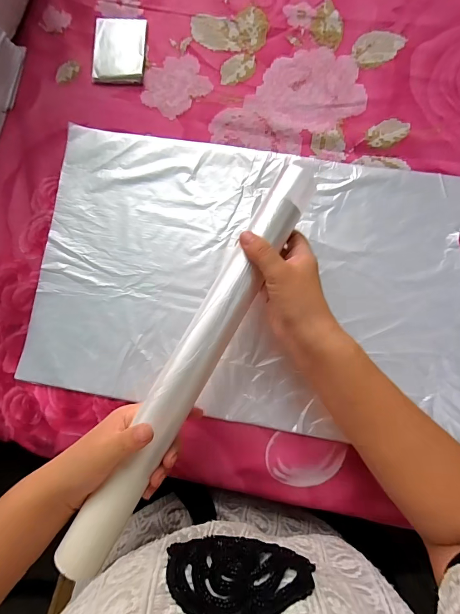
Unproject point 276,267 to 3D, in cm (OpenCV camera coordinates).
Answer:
(3.9, -3.3, 27.1)

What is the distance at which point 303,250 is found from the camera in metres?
0.308

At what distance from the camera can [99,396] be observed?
355 millimetres

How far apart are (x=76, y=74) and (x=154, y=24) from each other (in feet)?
0.380

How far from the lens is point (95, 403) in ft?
1.162

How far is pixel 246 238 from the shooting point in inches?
11.16

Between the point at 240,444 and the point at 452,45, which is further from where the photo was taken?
the point at 452,45

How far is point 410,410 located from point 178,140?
37.1 centimetres

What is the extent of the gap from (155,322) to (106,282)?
0.074m

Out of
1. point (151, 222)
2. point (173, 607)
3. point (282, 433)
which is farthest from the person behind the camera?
point (151, 222)

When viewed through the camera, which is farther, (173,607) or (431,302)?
(431,302)

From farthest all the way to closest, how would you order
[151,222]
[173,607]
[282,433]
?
1. [151,222]
2. [282,433]
3. [173,607]

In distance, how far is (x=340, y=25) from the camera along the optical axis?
39.5 centimetres

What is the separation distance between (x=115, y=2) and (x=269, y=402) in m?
0.527

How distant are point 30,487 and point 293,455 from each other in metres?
0.236

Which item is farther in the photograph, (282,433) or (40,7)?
(40,7)

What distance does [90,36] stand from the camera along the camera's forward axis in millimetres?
408

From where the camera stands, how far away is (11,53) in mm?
393

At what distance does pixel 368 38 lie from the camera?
391 mm

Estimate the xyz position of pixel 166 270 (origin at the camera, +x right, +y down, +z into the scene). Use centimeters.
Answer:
(-7.1, -4.1, 36.6)

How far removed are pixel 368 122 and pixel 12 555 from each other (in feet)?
1.762

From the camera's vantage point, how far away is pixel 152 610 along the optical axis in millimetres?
191

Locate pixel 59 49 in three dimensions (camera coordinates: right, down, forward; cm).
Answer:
(-21.4, -32.3, 40.8)
